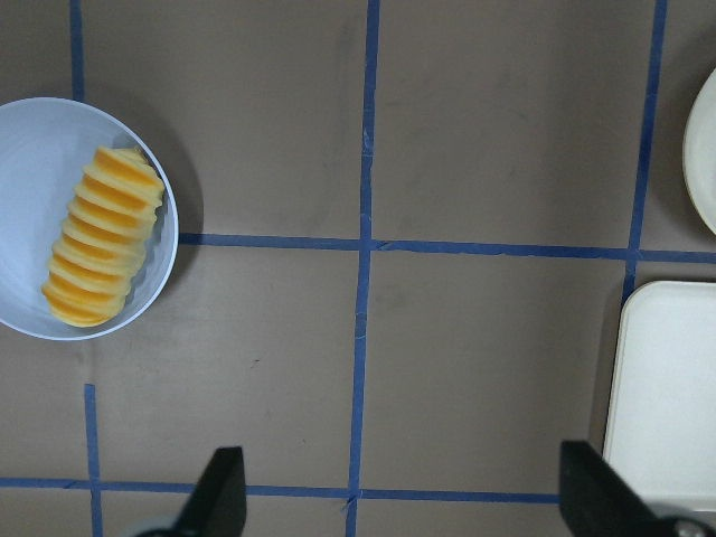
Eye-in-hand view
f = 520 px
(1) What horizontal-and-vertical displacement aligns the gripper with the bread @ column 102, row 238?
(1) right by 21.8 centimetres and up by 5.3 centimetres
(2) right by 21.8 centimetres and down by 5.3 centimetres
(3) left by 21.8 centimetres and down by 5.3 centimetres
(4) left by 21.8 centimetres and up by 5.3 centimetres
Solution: (4) left by 21.8 centimetres and up by 5.3 centimetres
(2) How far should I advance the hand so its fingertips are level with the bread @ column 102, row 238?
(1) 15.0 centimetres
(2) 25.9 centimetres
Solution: (2) 25.9 centimetres
